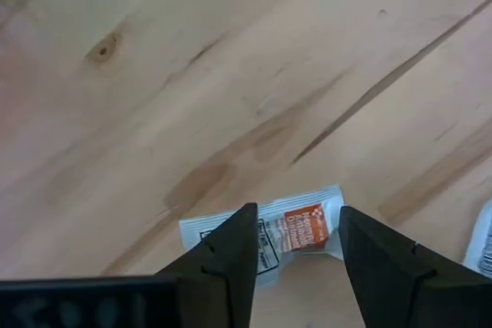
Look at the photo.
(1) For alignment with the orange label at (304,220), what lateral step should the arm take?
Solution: 1 millimeter right
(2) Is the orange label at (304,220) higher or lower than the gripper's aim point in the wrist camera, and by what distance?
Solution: 2 millimeters down
